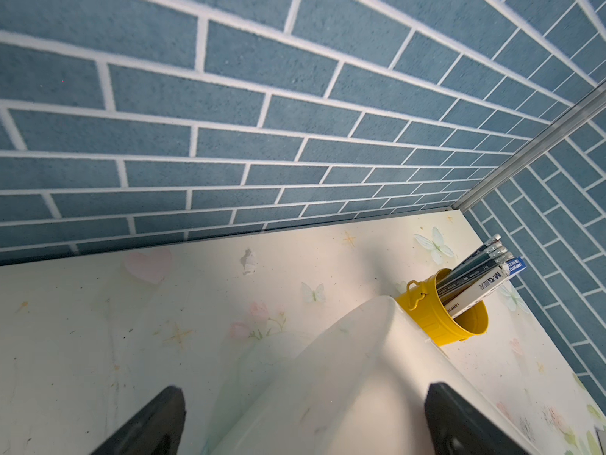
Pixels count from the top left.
If you stretched a string from the surface at 475,102 straight to the surface at 34,80, how long would it be? Roughly is fine. Reply in plain English.
The distance of the surface at 475,102 from the surface at 34,80 is about 495 millimetres.
How far from the camera would you say the surface at 34,80 is? Roughly is fine. Reply in plain English.
The distance between the lens and the surface at 34,80 is 174 millimetres.
what depth is the surface at 65,341 at
Roughly is fine. Reply in plain English.
The surface at 65,341 has a depth from the camera of 253 millimetres.
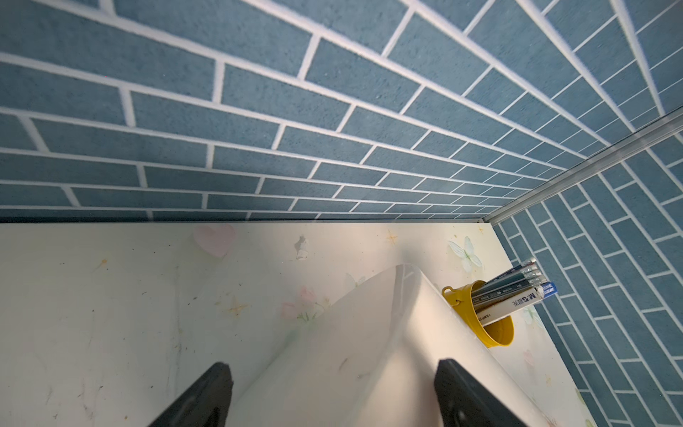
If you stretched a string from the surface at 233,56 straight to the surface at 371,37, how long would it be? Roughly is fine. Reply in plain English.
The distance of the surface at 233,56 from the surface at 371,37 is about 108 millimetres.
How far from the camera would you say the surface at 233,56 is? Roughly is fine. Reply in plain English.
The distance between the lens and the surface at 233,56 is 178 millimetres.
what depth is the surface at 102,174 at
Roughly is fine. Reply in plain English.
The surface at 102,174 has a depth from the camera of 237 millimetres.
